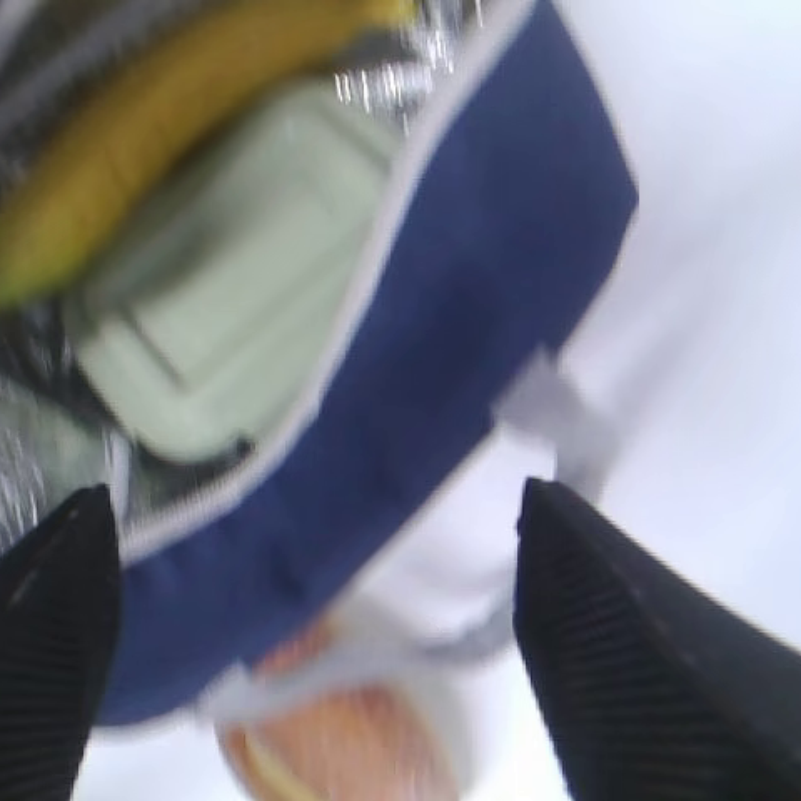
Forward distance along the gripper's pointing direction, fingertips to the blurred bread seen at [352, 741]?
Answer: Estimated 11 cm.
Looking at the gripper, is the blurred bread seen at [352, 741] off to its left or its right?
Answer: Right.
